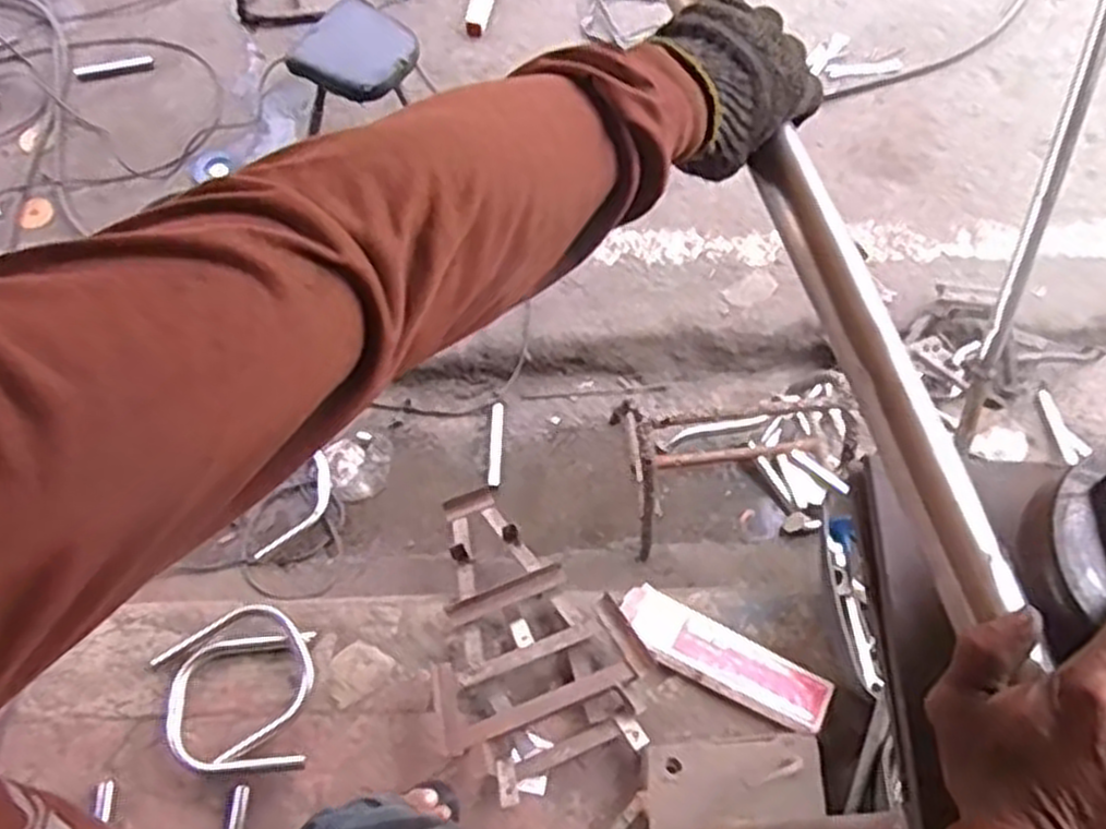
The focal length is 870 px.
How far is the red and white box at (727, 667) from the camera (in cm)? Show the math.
Edge pixels: (619, 604), (826, 714)
Real size: about 35.1 cm
Size in the image = sqrt((826 - 619)^2 + (714 - 604)^2) = 234 px
Depth = focal length * real size / size in the image = 870 * 35.1 / 234 = 130.5 cm
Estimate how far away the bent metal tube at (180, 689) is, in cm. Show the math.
Edge pixels: (242, 605), (242, 773)
Real size: about 25.3 cm
Size in the image = 773 - 605 = 168 px
Depth = focal length * real size / size in the image = 870 * 25.3 / 168 = 131.0 cm
